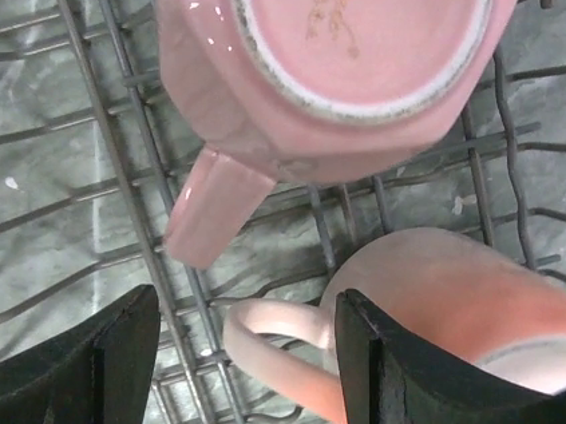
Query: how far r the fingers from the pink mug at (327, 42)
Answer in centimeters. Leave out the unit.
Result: 7.7
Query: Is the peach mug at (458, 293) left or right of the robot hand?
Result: right
